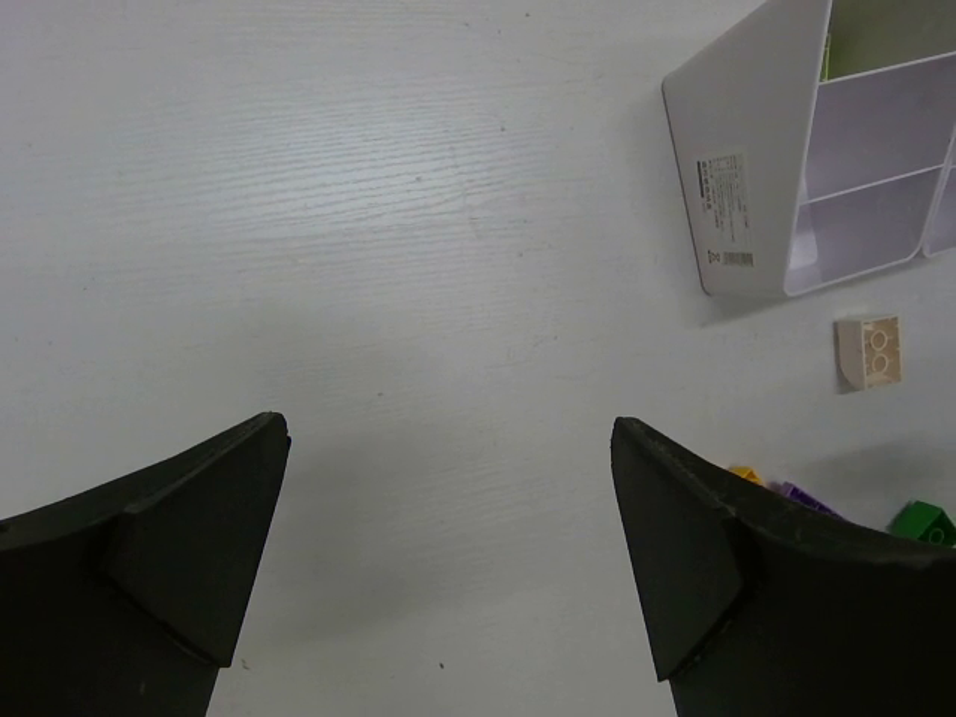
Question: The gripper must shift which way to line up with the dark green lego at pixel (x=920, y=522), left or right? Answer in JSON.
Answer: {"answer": "right"}

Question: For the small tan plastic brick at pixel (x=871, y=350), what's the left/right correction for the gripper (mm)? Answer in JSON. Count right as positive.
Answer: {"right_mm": 279}

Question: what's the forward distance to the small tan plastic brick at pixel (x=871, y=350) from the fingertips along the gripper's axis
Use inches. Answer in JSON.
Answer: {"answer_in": 7.0}

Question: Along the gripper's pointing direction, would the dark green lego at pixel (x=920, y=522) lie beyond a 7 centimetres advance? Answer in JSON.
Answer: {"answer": true}

